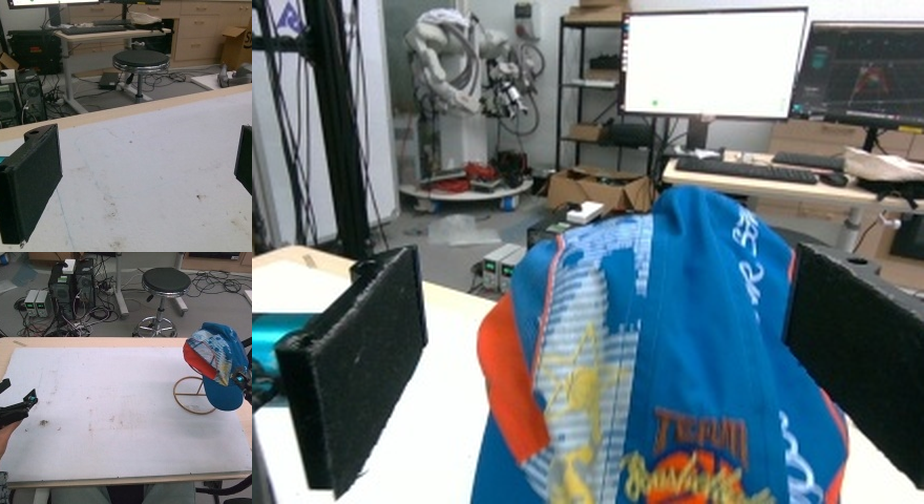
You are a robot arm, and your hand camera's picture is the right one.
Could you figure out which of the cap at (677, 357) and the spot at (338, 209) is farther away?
the spot at (338, 209)
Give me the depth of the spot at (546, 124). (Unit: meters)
3.55 m
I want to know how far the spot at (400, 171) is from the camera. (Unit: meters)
3.02 m
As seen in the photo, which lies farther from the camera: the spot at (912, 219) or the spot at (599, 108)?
the spot at (599, 108)
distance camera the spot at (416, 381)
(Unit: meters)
0.48 m
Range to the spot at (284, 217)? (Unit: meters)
1.89 m
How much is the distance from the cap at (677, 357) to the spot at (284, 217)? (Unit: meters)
2.21 m
